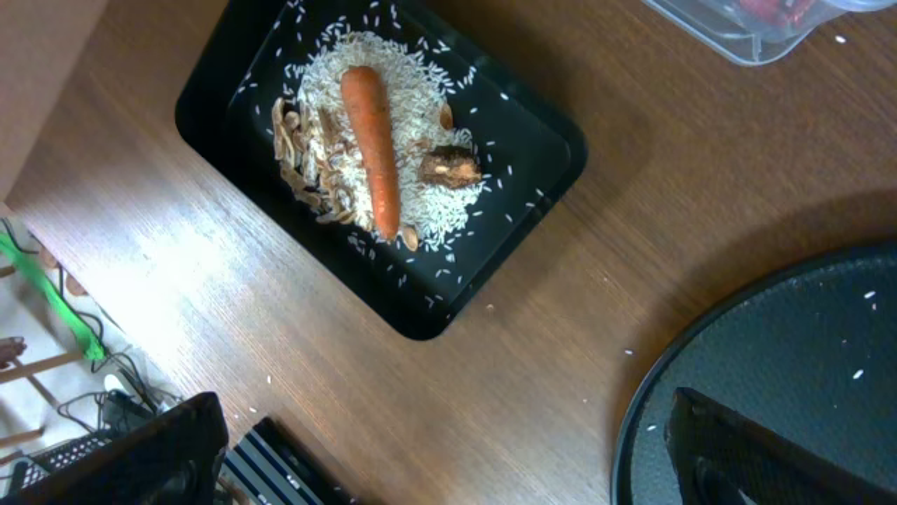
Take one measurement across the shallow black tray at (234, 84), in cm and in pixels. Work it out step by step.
True span ≈ 19.4 cm
Edges: (283, 227), (455, 33)
Span in pixels = sqrt((455 - 283)^2 + (227 - 33)^2) = 259 px
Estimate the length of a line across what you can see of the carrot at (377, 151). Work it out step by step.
True span ≈ 11.6 cm
Edges: (357, 68), (397, 227)
Span in pixels = sqrt((397 - 357)^2 + (227 - 68)^2) = 164 px
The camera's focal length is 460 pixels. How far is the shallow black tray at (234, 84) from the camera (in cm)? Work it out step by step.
Distance from the camera = focal length * true span / span in pixels = 460 * 19.4 / 259 = 34.5 cm
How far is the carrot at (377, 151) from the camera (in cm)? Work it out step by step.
Distance from the camera = focal length * true span / span in pixels = 460 * 11.6 / 164 = 32.5 cm
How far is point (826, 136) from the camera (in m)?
0.283
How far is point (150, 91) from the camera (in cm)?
39.9
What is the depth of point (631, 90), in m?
0.306
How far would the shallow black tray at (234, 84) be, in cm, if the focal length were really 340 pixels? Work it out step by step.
Distance from the camera = focal length * true span / span in pixels = 340 * 19.4 / 259 = 25.5 cm
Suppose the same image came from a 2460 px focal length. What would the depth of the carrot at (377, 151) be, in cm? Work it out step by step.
Distance from the camera = focal length * true span / span in pixels = 2460 * 11.6 / 164 = 174.0 cm
